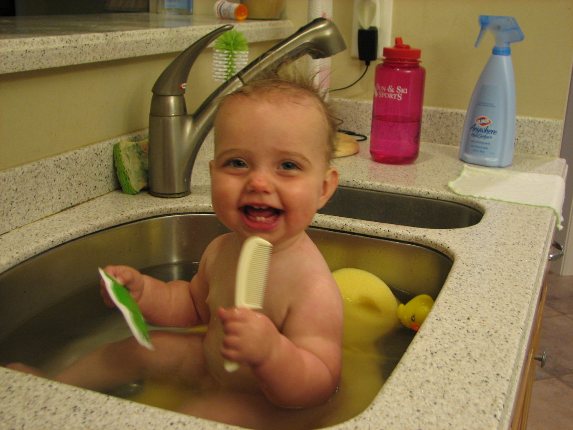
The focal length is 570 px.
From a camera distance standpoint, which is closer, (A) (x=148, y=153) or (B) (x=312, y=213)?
(B) (x=312, y=213)

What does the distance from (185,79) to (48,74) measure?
0.23 m

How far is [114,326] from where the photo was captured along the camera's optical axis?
0.89m

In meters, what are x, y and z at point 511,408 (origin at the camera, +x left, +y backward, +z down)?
(-0.21, -0.52, 0.18)

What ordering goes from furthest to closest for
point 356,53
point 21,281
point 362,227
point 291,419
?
point 356,53 > point 362,227 > point 21,281 > point 291,419

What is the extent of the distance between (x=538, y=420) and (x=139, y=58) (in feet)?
5.23

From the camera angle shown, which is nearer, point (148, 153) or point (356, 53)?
point (148, 153)

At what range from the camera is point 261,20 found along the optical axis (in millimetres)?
1509

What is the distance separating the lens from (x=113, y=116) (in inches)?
42.4

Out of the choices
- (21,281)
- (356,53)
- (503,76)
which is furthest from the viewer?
(356,53)

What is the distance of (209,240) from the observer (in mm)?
1068

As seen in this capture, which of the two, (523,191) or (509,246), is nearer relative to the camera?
(509,246)

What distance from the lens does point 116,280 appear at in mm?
758

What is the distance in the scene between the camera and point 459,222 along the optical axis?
1.10m

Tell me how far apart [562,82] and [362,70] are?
1.64 feet

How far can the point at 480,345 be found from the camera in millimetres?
581

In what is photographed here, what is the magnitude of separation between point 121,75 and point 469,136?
78 centimetres

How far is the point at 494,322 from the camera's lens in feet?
2.06

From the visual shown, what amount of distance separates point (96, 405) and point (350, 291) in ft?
1.76

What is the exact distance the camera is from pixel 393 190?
115 centimetres

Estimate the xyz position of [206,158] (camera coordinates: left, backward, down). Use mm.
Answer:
(188, -1327, -132)

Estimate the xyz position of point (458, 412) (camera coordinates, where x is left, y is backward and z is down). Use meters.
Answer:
(-0.14, -0.48, 0.17)

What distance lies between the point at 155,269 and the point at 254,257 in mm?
467
